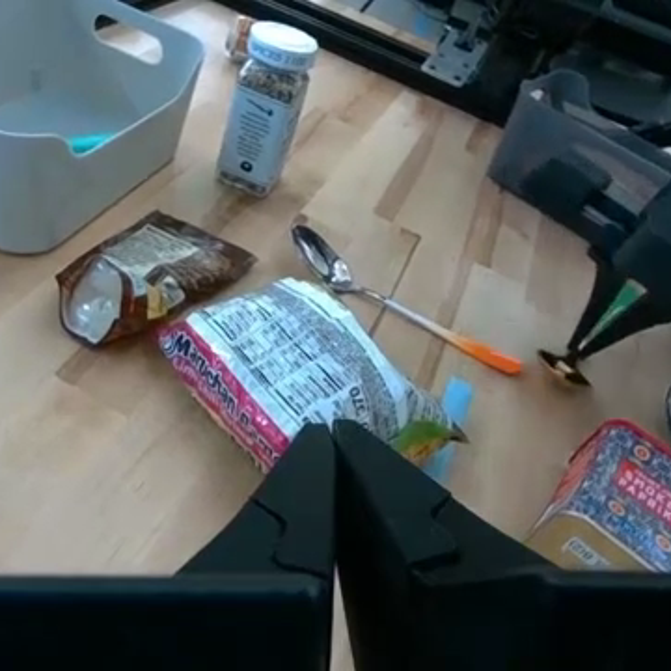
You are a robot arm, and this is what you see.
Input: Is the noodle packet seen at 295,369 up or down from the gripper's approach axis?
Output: Down.
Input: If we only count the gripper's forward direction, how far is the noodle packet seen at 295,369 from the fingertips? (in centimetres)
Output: About 14.8 centimetres.
